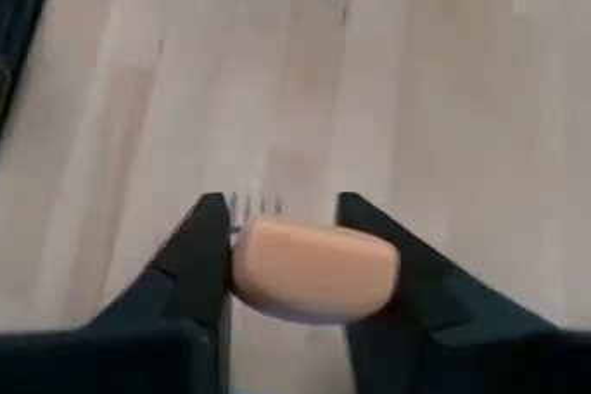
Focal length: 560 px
<question>Find the true width of the orange-handled fork. Report lengths in inches. Use a full sentence.</question>
<answer>To fit around the orange-handled fork, the fingers should spread 0.5 in.</answer>
<question>The orange-handled fork length? Report lengths in inches. Use a full sentence.</question>
<answer>Lengthwise, the orange-handled fork comes in at around 0.8 in.</answer>
